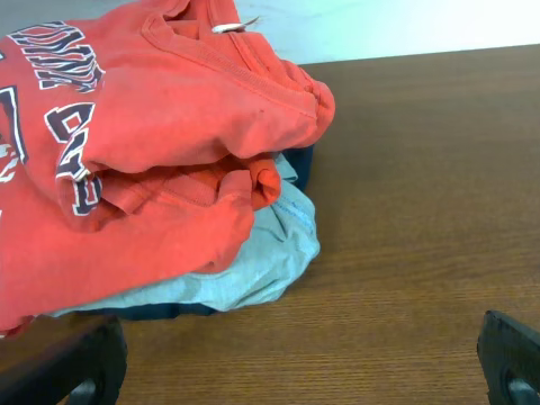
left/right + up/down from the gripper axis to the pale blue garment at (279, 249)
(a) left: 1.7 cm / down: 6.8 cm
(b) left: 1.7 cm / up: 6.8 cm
a
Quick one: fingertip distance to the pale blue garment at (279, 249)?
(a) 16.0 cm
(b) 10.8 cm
a
